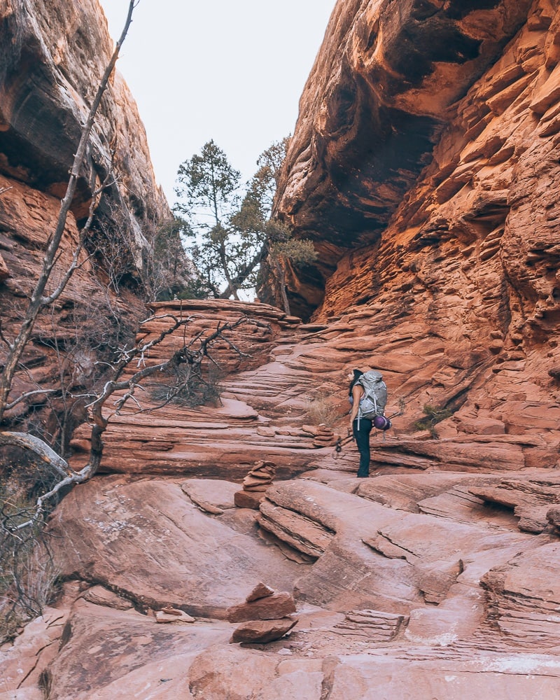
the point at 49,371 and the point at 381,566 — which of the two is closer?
the point at 381,566

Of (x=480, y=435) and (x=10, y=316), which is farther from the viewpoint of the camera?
(x=10, y=316)

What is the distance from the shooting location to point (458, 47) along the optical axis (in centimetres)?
1354

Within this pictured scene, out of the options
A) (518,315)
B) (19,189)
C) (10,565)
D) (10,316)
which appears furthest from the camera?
(19,189)

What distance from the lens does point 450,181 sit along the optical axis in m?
14.5

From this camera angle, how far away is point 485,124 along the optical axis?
13.7 m

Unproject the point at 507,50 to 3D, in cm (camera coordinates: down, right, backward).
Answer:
(-730, 556, -1304)

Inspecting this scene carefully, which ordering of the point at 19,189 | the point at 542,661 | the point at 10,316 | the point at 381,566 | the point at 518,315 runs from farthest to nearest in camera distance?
the point at 19,189
the point at 10,316
the point at 518,315
the point at 381,566
the point at 542,661

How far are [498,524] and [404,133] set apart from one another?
528 inches

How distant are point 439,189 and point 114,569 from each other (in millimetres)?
12757

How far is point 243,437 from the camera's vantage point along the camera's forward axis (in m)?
10.5

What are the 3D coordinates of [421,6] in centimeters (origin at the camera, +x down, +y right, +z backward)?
(-825, 341, -1284)

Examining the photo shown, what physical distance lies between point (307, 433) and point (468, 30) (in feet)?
34.4

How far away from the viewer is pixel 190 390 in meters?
12.3

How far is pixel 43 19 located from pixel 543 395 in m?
18.0

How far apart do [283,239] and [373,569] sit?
19.7 meters

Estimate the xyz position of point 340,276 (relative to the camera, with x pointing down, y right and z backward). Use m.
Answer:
(-3.10, 2.56, -22.61)

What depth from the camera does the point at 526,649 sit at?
3.28 m

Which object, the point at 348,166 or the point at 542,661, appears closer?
the point at 542,661

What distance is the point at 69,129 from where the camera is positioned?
17.6 metres

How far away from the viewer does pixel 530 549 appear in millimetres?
4848

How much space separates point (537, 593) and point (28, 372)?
1104cm

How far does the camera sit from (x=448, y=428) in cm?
1071
